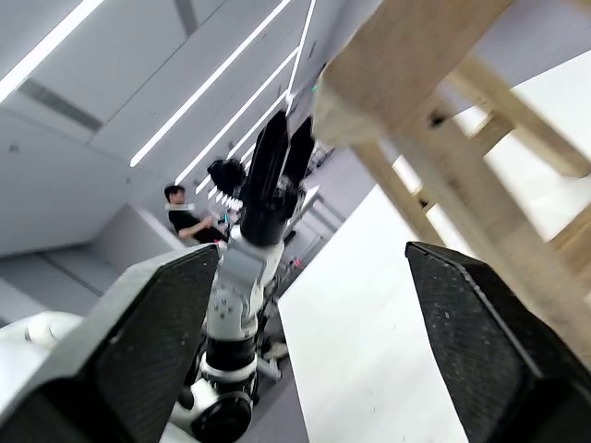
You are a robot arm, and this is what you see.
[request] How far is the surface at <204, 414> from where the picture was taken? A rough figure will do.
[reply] approx. 338 millimetres
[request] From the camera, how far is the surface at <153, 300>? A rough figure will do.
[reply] approx. 63 millimetres
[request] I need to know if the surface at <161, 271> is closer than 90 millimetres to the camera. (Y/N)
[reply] Y
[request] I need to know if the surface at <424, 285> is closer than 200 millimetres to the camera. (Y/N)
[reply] Y
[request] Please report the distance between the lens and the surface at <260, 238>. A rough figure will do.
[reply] approx. 319 millimetres
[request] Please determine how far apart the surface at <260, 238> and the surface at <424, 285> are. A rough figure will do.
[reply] approx. 247 millimetres
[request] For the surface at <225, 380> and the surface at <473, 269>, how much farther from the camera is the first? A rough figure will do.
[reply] approx. 292 millimetres
